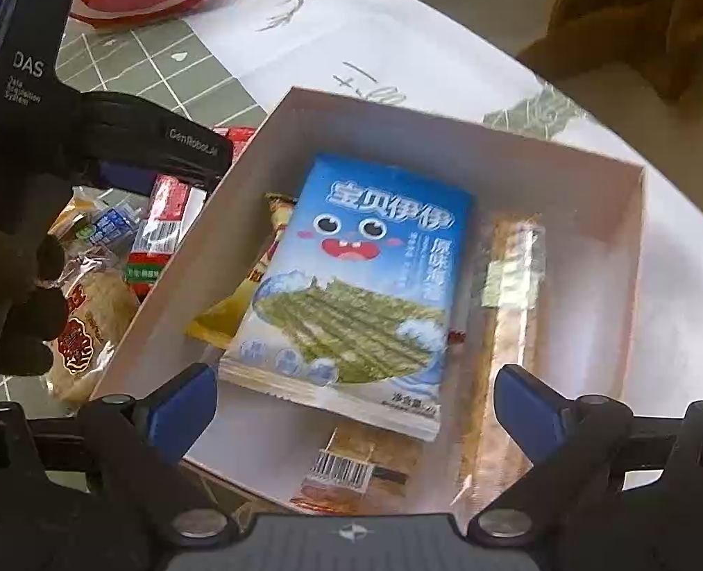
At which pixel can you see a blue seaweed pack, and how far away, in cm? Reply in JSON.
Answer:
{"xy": [359, 280], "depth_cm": 22.9}

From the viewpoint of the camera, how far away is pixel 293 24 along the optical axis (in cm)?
41.0

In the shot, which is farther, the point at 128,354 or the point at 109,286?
the point at 109,286

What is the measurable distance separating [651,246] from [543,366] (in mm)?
105

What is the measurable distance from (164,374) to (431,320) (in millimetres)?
124

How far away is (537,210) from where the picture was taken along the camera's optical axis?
0.271m

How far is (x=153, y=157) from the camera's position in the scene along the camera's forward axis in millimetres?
196

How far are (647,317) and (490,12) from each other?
1799 millimetres

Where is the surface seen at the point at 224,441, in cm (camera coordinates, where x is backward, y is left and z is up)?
(-24.0, 6.1, -7.7)

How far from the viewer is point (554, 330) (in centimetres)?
25.2

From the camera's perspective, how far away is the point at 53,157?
0.528 ft

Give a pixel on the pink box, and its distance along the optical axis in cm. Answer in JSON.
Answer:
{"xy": [574, 169], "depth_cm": 23.7}

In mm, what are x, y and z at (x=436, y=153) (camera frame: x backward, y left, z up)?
(-264, -45, 69)

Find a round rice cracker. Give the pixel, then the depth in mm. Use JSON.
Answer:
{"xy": [90, 329], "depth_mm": 260}

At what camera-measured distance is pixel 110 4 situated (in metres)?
0.427

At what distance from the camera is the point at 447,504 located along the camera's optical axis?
21.8 cm

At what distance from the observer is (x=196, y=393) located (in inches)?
4.52

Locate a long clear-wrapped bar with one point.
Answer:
(505, 322)

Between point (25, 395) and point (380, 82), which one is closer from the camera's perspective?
point (25, 395)

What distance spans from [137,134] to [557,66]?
596mm

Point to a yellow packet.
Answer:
[229,308]
